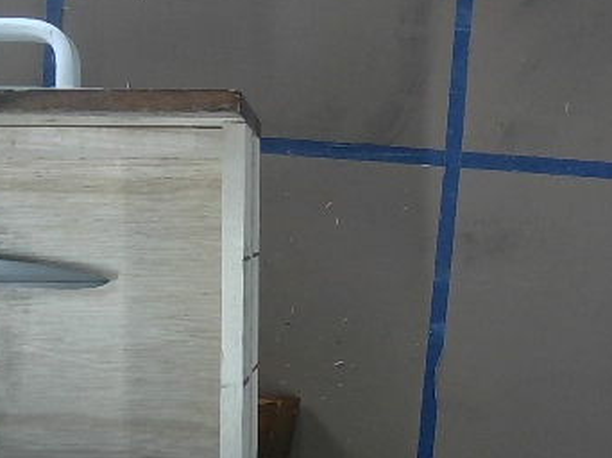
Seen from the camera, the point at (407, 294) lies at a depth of 504 mm.
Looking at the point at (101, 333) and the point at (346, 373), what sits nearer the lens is the point at (101, 333).
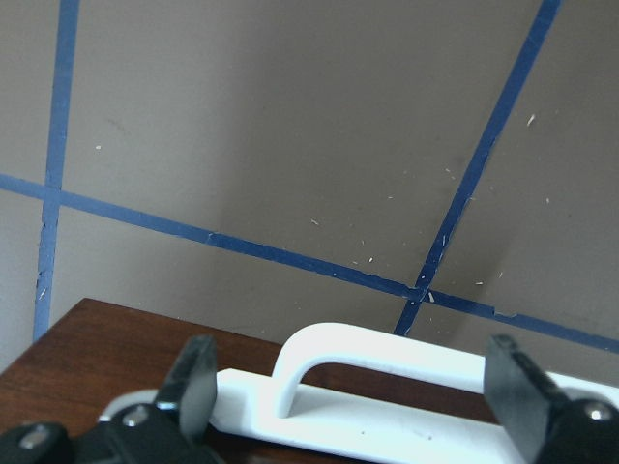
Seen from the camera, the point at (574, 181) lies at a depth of 270 mm.
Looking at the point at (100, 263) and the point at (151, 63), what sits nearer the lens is the point at (151, 63).
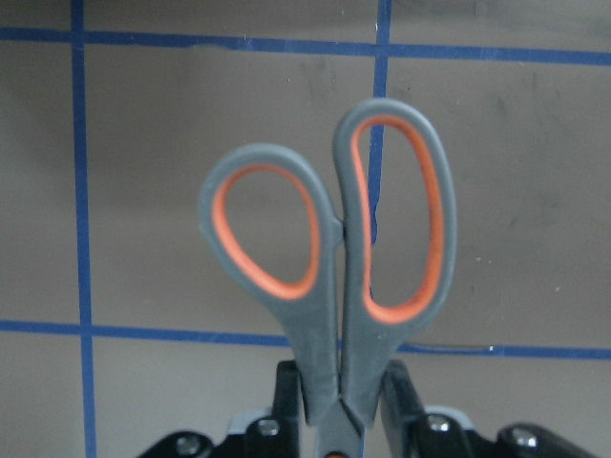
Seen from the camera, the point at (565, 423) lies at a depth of 381 mm.
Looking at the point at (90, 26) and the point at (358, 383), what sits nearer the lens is the point at (358, 383).
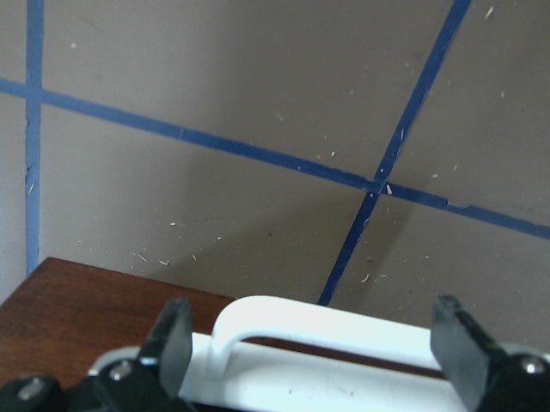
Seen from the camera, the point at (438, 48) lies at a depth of 243 mm.
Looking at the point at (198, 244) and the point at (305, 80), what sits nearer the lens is the point at (305, 80).
